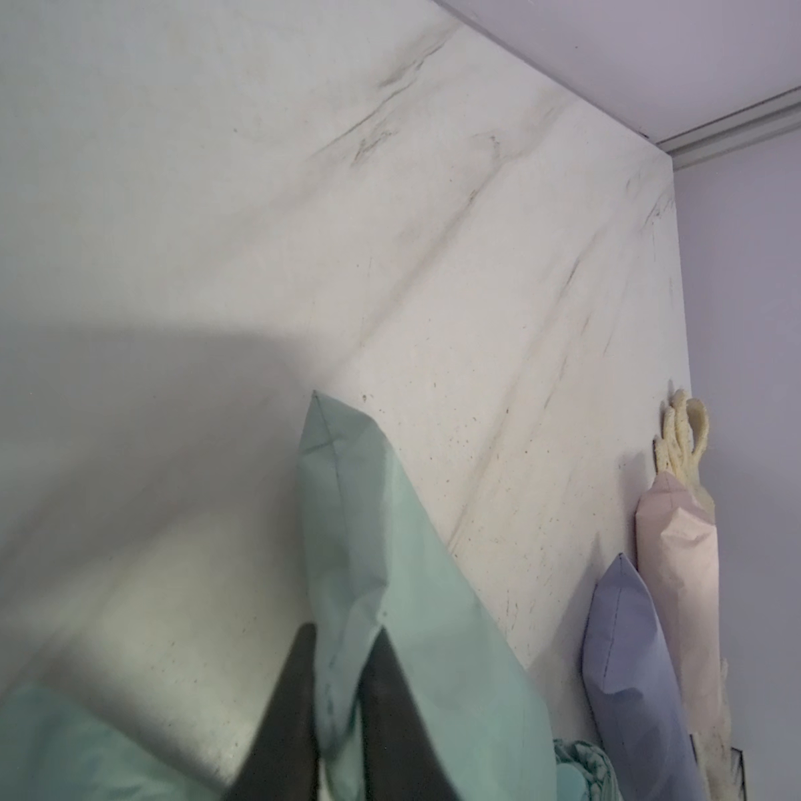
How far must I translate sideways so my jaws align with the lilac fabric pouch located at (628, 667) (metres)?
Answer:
0.158 to the right
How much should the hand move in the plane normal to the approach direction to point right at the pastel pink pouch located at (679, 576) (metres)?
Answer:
0.240 to the right, 0.169 down
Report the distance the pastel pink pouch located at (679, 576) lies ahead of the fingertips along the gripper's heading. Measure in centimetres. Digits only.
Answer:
17.3
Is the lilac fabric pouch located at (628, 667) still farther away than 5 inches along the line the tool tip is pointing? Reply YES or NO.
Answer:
NO
